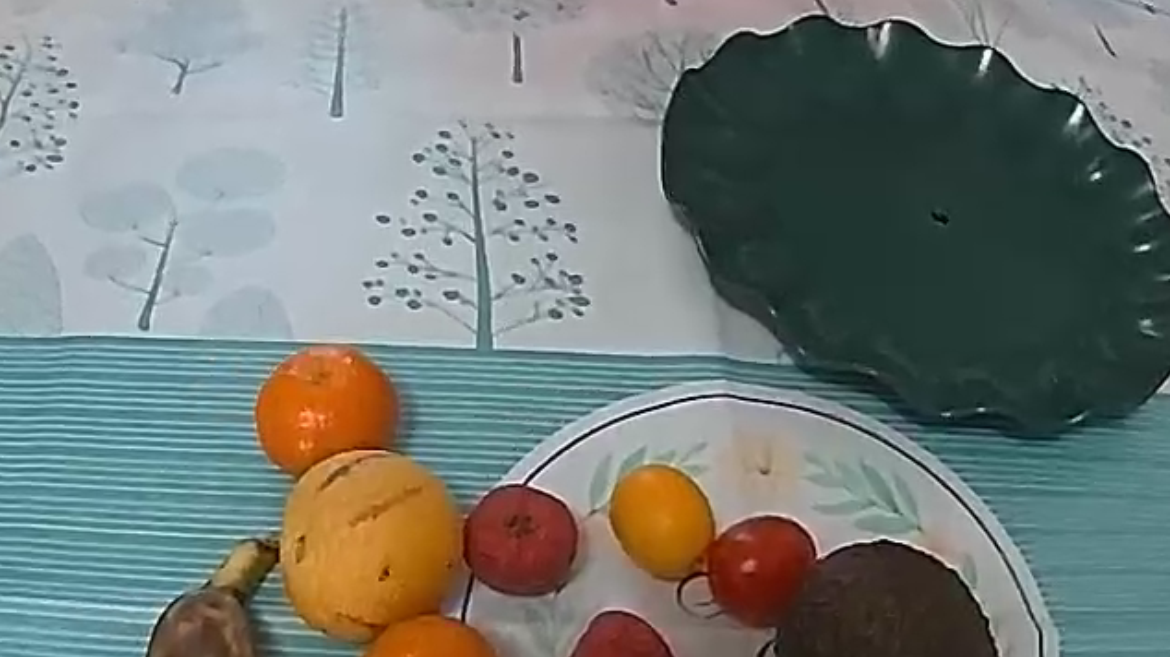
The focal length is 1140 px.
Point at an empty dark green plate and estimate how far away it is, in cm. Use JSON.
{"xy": [923, 216], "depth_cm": 43.6}
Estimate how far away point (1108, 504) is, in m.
0.367
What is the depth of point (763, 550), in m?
0.327
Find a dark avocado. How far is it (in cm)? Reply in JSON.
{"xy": [888, 652], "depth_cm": 28.8}
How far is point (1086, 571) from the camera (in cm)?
35.3
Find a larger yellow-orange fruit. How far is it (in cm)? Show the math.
Location: (370, 541)
Edge pixels: (371, 449), (371, 637)
Apparent size = 637 − 449 = 188 px
Real size ≈ 5.2 cm
Distance from the camera = focal length × real size / apparent size = 1140 × 5.2 / 188 = 31.5 cm
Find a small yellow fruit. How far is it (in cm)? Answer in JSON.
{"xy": [659, 521], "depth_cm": 33.6}
